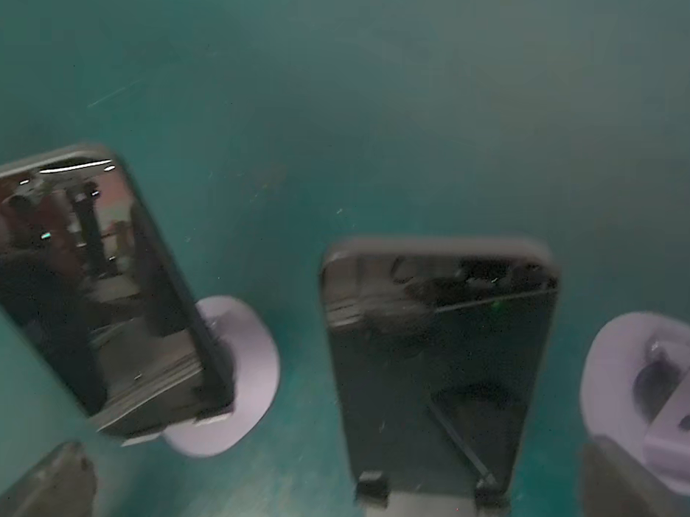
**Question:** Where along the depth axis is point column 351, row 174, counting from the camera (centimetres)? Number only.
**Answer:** 34.2

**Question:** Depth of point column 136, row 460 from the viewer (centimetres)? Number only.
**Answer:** 31.3

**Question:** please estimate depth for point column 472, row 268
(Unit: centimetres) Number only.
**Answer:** 14.1

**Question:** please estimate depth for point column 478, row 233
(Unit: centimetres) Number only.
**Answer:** 32.4

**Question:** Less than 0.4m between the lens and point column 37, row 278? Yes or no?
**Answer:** Yes

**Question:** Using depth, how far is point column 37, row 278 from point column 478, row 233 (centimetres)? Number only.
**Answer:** 24.4

